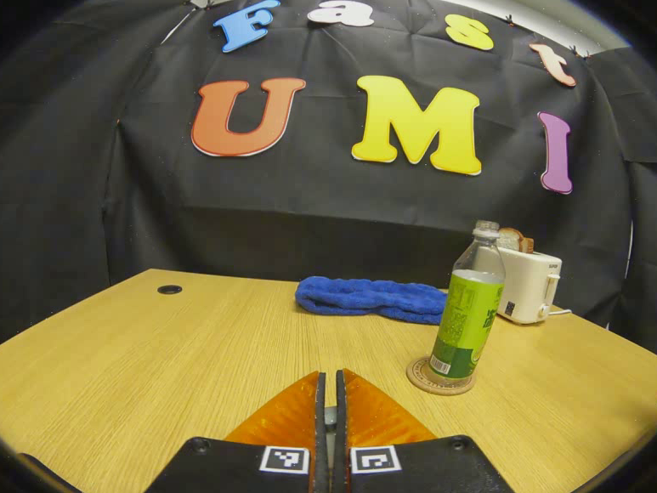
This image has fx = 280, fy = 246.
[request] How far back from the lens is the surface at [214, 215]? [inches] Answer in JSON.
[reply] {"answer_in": 24.8}
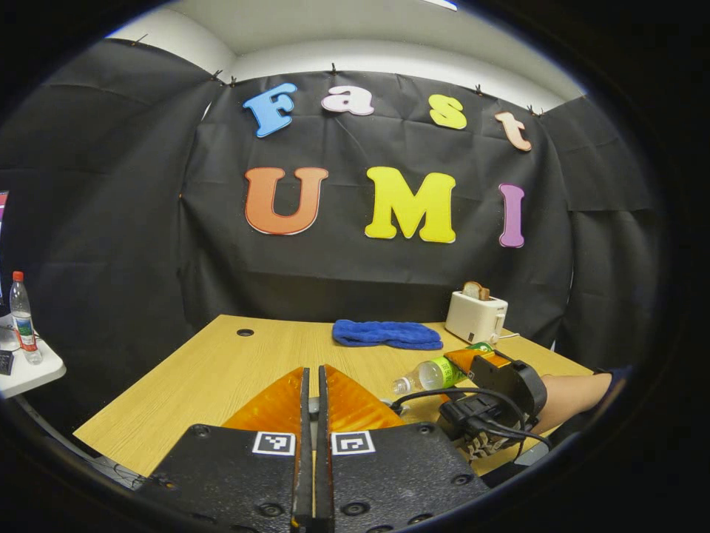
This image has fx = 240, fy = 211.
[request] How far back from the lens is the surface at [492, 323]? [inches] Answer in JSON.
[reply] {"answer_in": 24.2}
